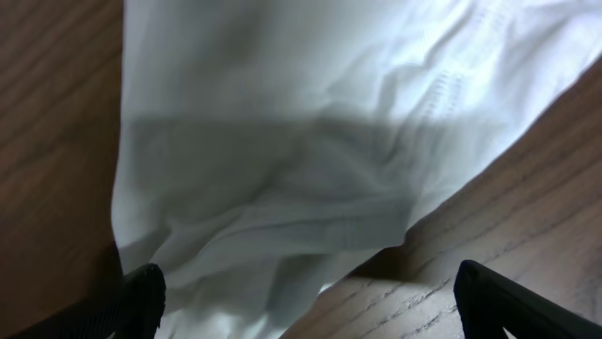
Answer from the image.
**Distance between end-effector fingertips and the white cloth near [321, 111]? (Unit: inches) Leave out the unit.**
3

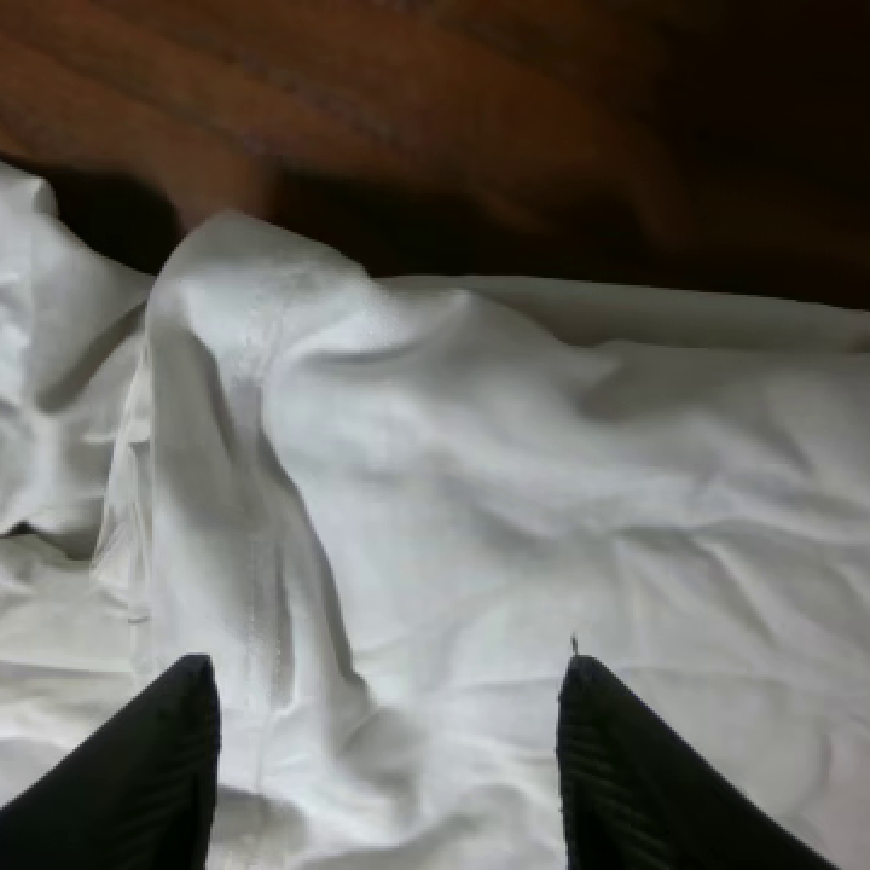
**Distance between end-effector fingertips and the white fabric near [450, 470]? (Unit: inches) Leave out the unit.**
3

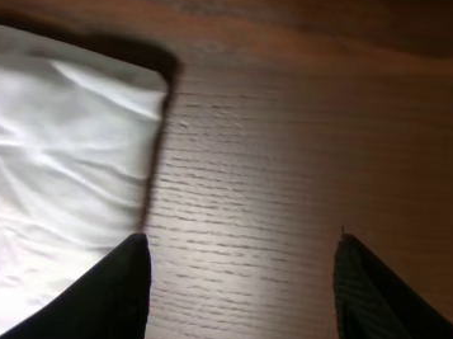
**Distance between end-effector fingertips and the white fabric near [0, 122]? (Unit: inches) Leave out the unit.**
6

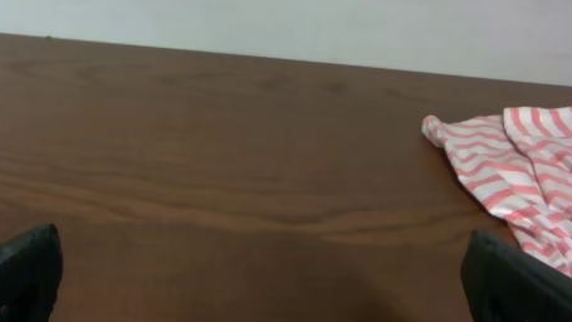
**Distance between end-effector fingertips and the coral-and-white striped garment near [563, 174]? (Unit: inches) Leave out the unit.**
16

